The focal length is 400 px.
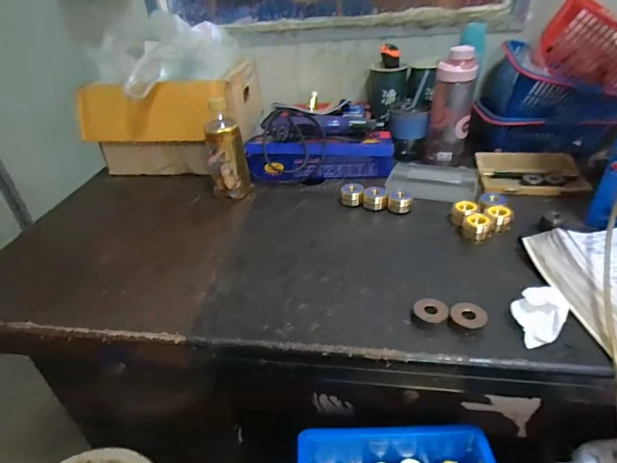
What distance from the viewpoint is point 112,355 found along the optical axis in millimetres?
703

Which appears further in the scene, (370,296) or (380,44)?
(380,44)

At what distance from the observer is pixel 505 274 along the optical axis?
1.809 ft

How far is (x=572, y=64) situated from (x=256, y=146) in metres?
0.579

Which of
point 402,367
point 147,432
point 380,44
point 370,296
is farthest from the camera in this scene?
point 380,44

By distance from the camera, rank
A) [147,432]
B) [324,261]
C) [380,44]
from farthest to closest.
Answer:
[380,44] → [147,432] → [324,261]

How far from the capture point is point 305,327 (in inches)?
19.23

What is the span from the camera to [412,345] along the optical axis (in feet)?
1.505

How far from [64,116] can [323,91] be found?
822 mm

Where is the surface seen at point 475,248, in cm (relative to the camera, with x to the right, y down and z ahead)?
(24.6, 2.6, 60.7)

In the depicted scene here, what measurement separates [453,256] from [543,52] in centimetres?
45.0

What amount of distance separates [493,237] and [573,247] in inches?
3.96

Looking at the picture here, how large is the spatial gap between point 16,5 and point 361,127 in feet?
3.163

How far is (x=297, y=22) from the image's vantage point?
2.941 feet

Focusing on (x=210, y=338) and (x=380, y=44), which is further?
(x=380, y=44)

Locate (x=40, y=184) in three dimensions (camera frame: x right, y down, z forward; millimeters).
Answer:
(-827, -143, 1226)

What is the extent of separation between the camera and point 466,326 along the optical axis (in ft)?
1.511

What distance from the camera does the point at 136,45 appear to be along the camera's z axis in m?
0.905

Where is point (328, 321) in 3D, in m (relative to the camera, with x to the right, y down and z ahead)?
(0.024, 0.112, 0.497)

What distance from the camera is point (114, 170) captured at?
884mm

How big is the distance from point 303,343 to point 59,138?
1.152m

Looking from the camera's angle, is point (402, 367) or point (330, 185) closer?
point (402, 367)

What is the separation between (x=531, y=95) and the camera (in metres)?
0.759
